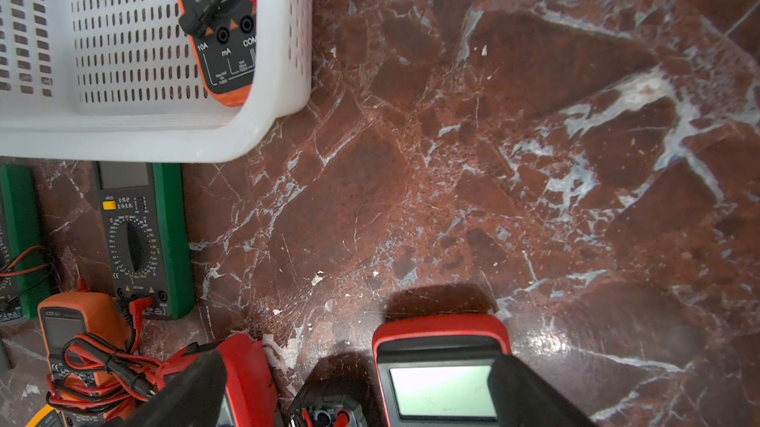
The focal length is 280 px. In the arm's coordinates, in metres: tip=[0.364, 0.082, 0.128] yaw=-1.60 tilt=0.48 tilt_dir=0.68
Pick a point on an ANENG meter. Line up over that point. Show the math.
ANENG meter: at (435, 354)
Going straight down, the gripper lands at: (408, 259)
Gap right in the picture ≈ 0.022 m
Gap up in the picture ≈ -0.046 m
Picture right, in the arm's axes = (cos(yaw), sin(yaw)) = (cos(-1.60), sin(-1.60)) = (-0.029, -1.000)
Picture up, in the arm's axes = (-sin(yaw), cos(yaw)) = (1.000, -0.029)
Move = gap right * picture right + gap up * picture up = 0.022 * (-0.029, -1.000) + (-0.046) * (1.000, -0.029) = (-0.047, -0.021) m
New position = tip + move = (0.364, 0.082) + (-0.047, -0.021) = (0.317, 0.061) m
Distance to move = sqrt((-0.047)^2 + (-0.021)^2) = 0.051 m
Lined up before the move (within 0.02 m)? 0.051 >= 0.02, so no
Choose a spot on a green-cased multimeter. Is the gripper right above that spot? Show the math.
Green-cased multimeter: at (138, 187)
Going straight down, the gripper lands at: (408, 259)
Gap right in the picture ≈ -0.232 m
Gap up in the picture ≈ 0.047 m
Picture right, in the arm's axes = (cos(yaw), sin(yaw)) = (cos(-1.60), sin(-1.60)) = (-0.029, -1.000)
Picture up, in the arm's axes = (-sin(yaw), cos(yaw)) = (1.000, -0.029)
Move = gap right * picture right + gap up * picture up = -0.232 * (-0.029, -1.000) + 0.047 * (1.000, -0.029) = (0.054, 0.231) m
New position = tip + move = (0.364, 0.082) + (0.054, 0.231) = (0.418, 0.313) m
Distance to move = sqrt(0.054^2 + 0.231^2) = 0.237 m
Lined up (within 0.02 m)? 0.237 >= 0.02, so no
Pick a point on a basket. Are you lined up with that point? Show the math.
Basket: at (82, 81)
Going straight down, the gripper lands at: (408, 259)
Gap right in the picture ≈ -0.328 m
Gap up in the picture ≈ 0.145 m
Picture right, in the arm's axes = (cos(yaw), sin(yaw)) = (cos(-1.60), sin(-1.60)) = (-0.029, -1.000)
Picture up, in the arm's axes = (-sin(yaw), cos(yaw)) = (1.000, -0.029)
Move = gap right * picture right + gap up * picture up = -0.328 * (-0.029, -1.000) + 0.145 * (1.000, -0.029) = (0.155, 0.324) m
New position = tip + move = (0.364, 0.082) + (0.155, 0.324) = (0.519, 0.406) m
Distance to move = sqrt(0.155^2 + 0.324^2) = 0.359 m
Lined up (within 0.02 m)? 0.359 >= 0.02, so no
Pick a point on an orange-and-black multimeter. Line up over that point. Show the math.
Orange-and-black multimeter: at (74, 313)
Going straight down, the gripper lands at: (408, 259)
Gap right in the picture ≈ -0.314 m
Gap up in the picture ≈ -0.068 m
Picture right, in the arm's axes = (cos(yaw), sin(yaw)) = (cos(-1.60), sin(-1.60)) = (-0.029, -1.000)
Picture up, in the arm's axes = (-sin(yaw), cos(yaw)) = (1.000, -0.029)
Move = gap right * picture right + gap up * picture up = -0.314 * (-0.029, -1.000) + (-0.068) * (1.000, -0.029) = (-0.059, 0.316) m
New position = tip + move = (0.364, 0.082) + (-0.059, 0.316) = (0.305, 0.398) m
Distance to move = sqrt((-0.059)^2 + 0.316^2) = 0.321 m
Lined up before the move (within 0.02 m)? 0.321 >= 0.02, so no
